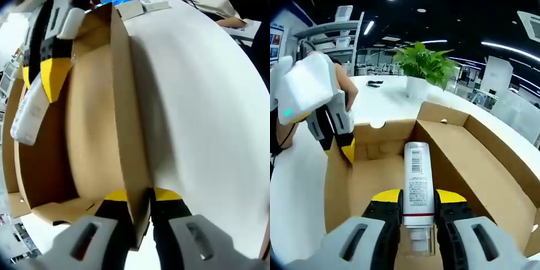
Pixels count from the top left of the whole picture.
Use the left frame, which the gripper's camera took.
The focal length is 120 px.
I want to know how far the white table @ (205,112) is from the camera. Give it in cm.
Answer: 13.0
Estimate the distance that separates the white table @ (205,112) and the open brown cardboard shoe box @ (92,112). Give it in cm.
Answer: 16.1
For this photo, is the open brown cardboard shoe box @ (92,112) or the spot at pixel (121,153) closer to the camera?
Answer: spot at pixel (121,153)
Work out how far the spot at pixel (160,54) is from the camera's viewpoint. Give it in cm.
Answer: 15.4
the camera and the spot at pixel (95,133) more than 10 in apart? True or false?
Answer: False
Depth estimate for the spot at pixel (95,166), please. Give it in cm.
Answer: 16.3
